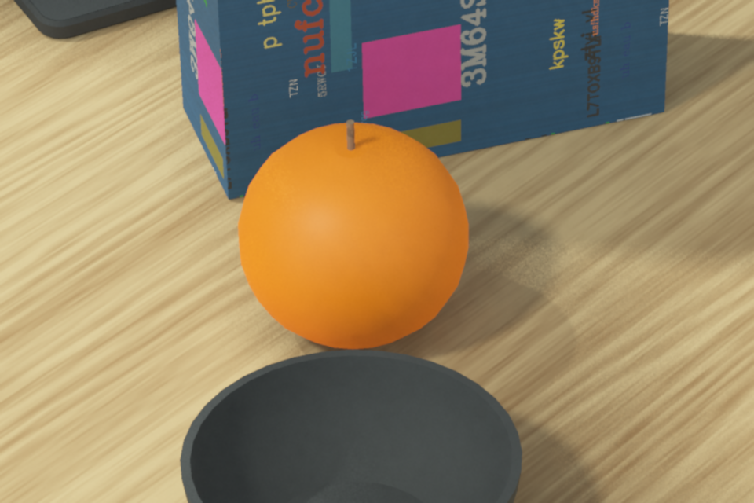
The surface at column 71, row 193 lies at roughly one thousand one hundred fifty-five millimetres from the camera.
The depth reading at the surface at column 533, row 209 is one thousand one hundred forty-three millimetres.
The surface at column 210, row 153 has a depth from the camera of one thousand one hundred sixty-five millimetres.
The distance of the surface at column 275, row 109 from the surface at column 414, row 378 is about one hundred fifty-three millimetres.
